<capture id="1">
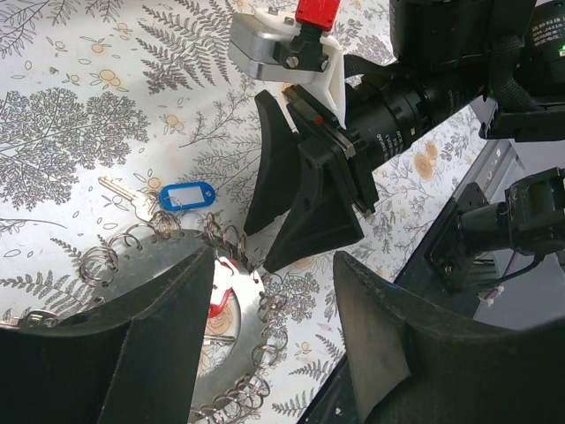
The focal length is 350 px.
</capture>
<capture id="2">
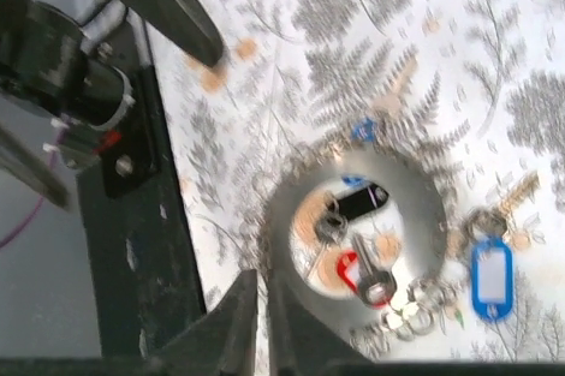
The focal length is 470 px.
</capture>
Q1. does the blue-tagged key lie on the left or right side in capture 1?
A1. left

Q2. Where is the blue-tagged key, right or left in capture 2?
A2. right

